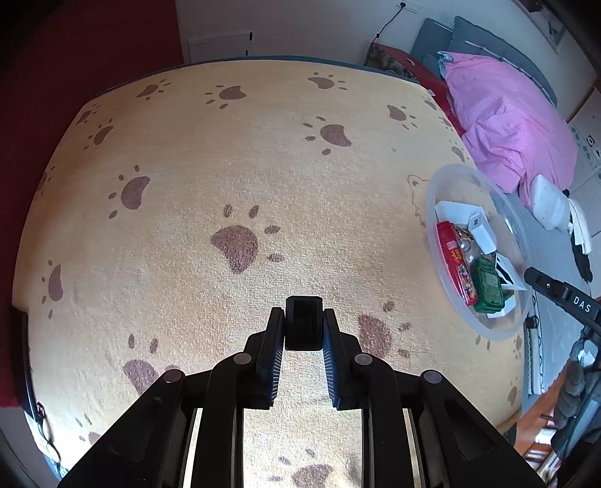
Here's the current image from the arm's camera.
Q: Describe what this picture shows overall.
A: A black two-fingered gripper reaches over a table covered with a cream cloth printed with brown paw prints, with a small black block between its fingertips. A clear round container of small items sits on the right of the cloth. Behind it are a pink pillow or cushion and some blue-grey furniture, and part of another black device shows at the right edge.
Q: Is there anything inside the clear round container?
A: Yes, it holds several small items.
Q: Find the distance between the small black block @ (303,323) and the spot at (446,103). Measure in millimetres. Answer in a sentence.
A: The estimated distance from the spot at (446,103) to the small black block @ (303,323) is 1584 mm.
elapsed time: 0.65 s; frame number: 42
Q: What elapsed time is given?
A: 0.65 s
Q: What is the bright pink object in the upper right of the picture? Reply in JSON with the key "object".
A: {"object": "pillow or cushion"}
